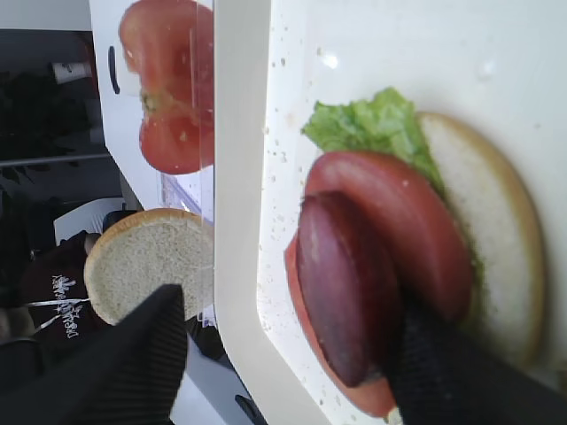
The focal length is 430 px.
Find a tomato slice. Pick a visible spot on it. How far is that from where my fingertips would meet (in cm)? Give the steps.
Where the fingertips would meet: at (285, 318), depth: about 11.9 cm
Tomato slice: at (417, 231), depth: about 10.4 cm
Ahead = object depth - fingertip depth = 10.4 - 11.9 = -1.5 cm
Right of the fingertips: about 3.2 cm
Down from the fingertips: about -2.5 cm
Total distance = sqrt(ahead^2 + right^2 + down^2) = sqrt((-1.5)^2 + 3.2^2 + (-2.5)^2) = 4.3 cm
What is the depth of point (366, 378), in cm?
10.8
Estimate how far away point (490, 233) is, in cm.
10.4
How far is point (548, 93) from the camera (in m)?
0.099
